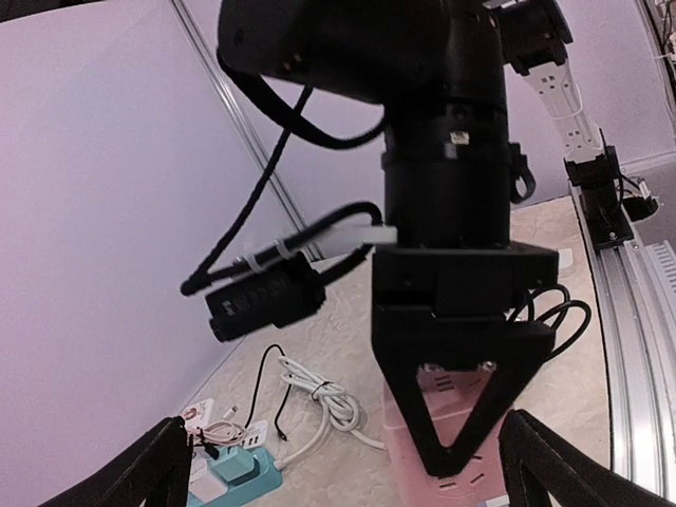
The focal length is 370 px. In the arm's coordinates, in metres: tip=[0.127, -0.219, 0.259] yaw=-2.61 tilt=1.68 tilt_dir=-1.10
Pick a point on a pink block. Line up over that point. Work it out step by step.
Pink block: at (451, 395)
Going straight down, the gripper lands: below the image
Gap right in the image ≈ 0.030 m
Gap up in the image ≈ 0.039 m
Image right, in the arm's axes = (cos(yaw), sin(yaw)) = (cos(-2.61), sin(-2.61)) = (-0.862, -0.507)
Image up, in the arm's axes = (-sin(yaw), cos(yaw)) = (0.507, -0.862)
Move = gap right × image right + gap up × image up = 0.030 × (-0.862, -0.507) + 0.039 × (0.507, -0.862) = (-0.006, -0.049) m
Goal = tip + move = (0.127, -0.219) + (-0.006, -0.049) = (0.121, -0.268) m
Distance to move = √((-0.006)² + (-0.049)²) = 0.049 m
Already lined up (within 0.02 m)? 0.049 ≥ 0.02, so no
